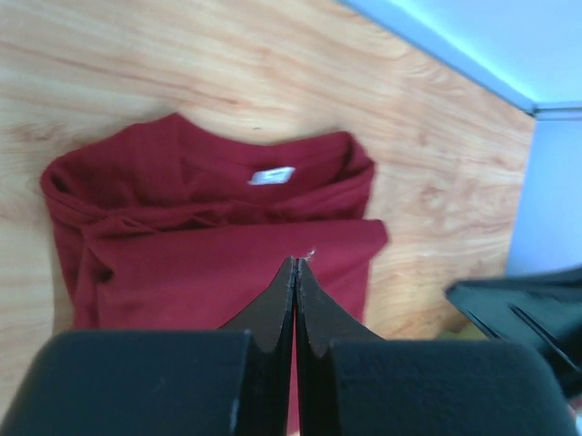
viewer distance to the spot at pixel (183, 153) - 8.3 inches
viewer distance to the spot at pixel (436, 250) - 19.1 inches
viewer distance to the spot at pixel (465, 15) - 13.8 inches
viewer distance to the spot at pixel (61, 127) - 6.9 inches
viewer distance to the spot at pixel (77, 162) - 6.9 inches
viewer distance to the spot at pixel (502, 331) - 8.4 inches
